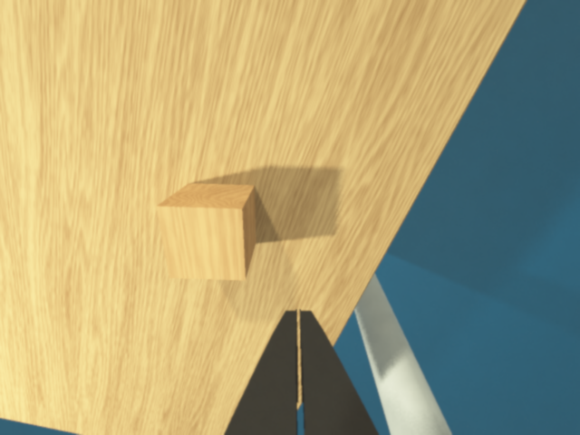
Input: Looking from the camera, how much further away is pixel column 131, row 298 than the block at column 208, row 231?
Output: 7.2 cm
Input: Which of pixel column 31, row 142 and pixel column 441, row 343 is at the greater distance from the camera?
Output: Pixel column 441, row 343
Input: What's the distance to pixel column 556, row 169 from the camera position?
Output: 108.6 cm
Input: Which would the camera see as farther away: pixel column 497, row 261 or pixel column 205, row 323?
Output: Pixel column 497, row 261
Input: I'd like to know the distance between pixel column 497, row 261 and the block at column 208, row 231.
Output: 154.1 cm
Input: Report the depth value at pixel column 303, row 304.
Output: 20.7 cm
